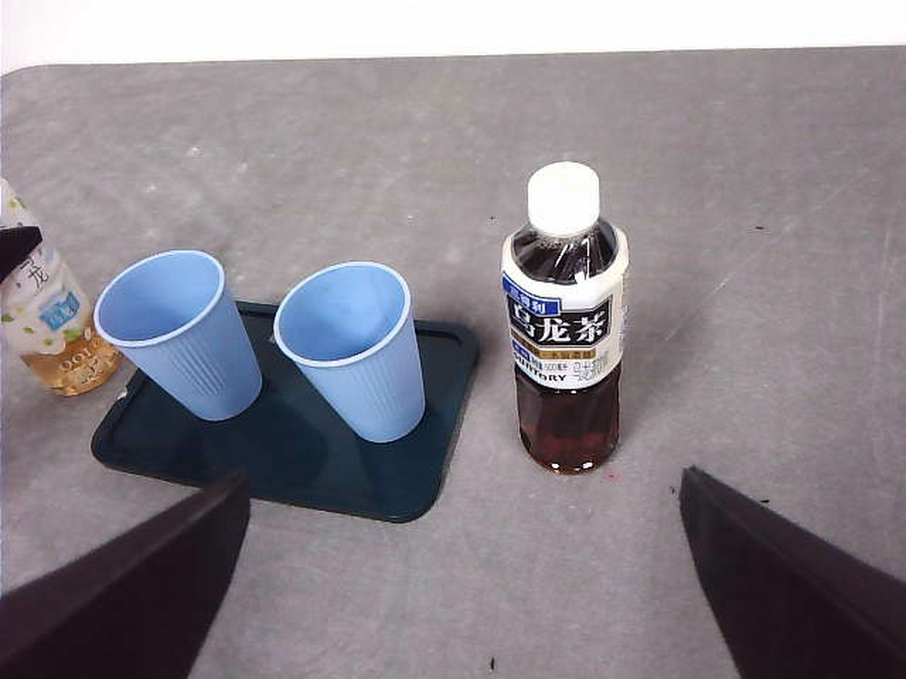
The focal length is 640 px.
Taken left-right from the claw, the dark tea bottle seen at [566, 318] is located 2 inches to the right.
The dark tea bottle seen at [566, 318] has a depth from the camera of 11 inches.
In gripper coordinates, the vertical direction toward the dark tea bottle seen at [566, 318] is down.
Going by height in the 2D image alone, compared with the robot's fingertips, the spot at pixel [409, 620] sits lower.
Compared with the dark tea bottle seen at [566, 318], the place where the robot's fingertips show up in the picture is lower.
